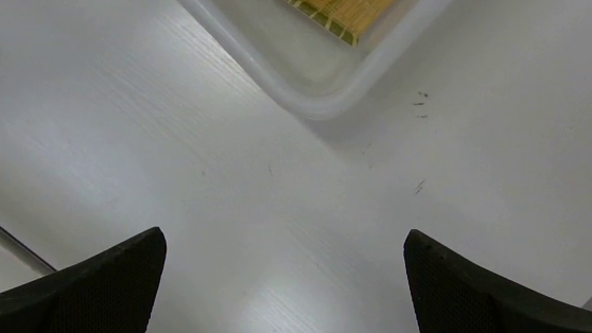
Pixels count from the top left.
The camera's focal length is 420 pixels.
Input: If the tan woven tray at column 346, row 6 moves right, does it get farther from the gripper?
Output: yes
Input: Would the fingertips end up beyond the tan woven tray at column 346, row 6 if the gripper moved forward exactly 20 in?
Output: yes
